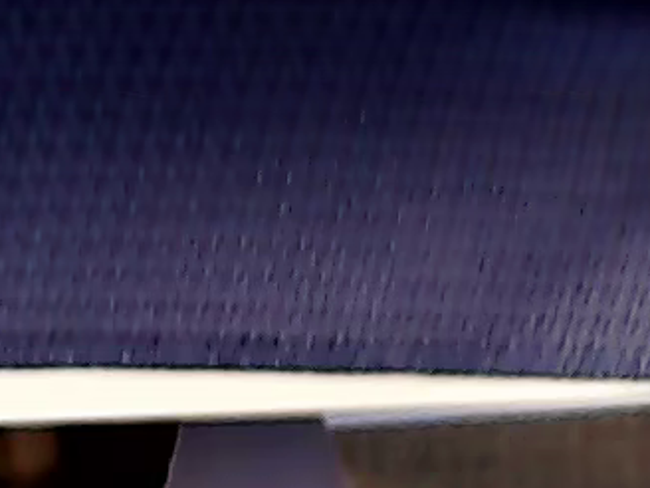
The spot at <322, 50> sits 264 millimeters from the camera.
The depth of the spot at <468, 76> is 267 millimeters.
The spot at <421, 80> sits 267 millimeters from the camera.
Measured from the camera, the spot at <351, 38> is 265 millimeters away.
